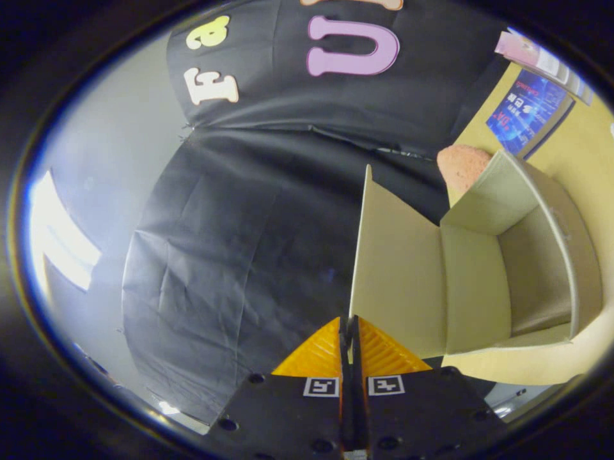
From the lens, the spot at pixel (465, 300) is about 215 millimeters away.
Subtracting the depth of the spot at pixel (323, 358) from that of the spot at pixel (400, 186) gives 650 millimeters.
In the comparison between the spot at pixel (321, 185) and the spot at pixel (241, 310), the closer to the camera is the spot at pixel (241, 310).
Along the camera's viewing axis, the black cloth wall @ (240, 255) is 656 millimeters out.
